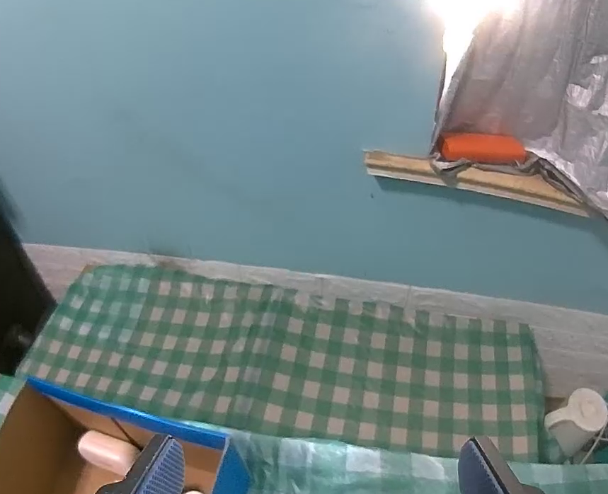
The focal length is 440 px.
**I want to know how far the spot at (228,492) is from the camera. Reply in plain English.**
Estimated at 12.0 inches.

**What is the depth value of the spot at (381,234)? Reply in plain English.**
Roughly 33.8 inches from the viewpoint.

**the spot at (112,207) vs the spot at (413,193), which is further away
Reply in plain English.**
The spot at (112,207).

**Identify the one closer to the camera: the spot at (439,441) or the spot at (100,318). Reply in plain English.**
The spot at (439,441) is closest.

